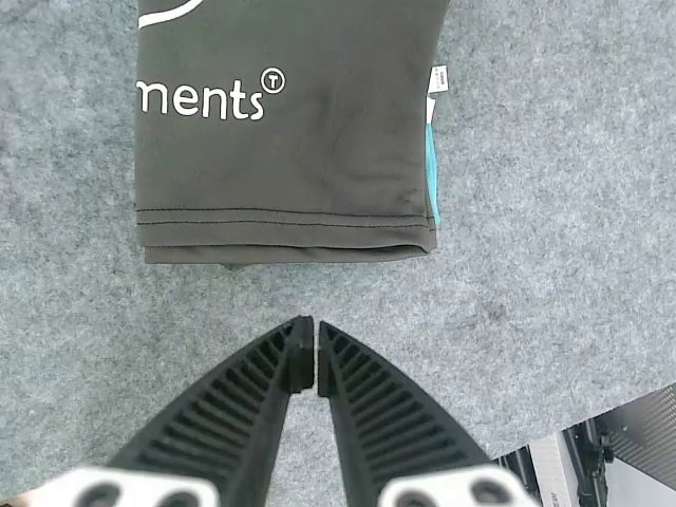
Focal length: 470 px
what is distance of the surface at <214, 473> to the camera
3 inches

how far away is the surface at <128, 400> from the camera in this shot
11 inches

Can you estimate how far the surface at <123, 34> is from the surface at <623, 158>?
13 inches

how far away is the surface at <214, 473> from the surface at <269, 55>
8 inches

I'd like to know which is nearer the camera: the surface at <123, 34> or the surface at <551, 483>.
the surface at <123, 34>

How far would I have to move to get from the surface at <551, 483> to the surface at <128, 400> in a straight line?
43 inches

How far is the surface at <623, 158> from me, looking through this camera?
13 inches

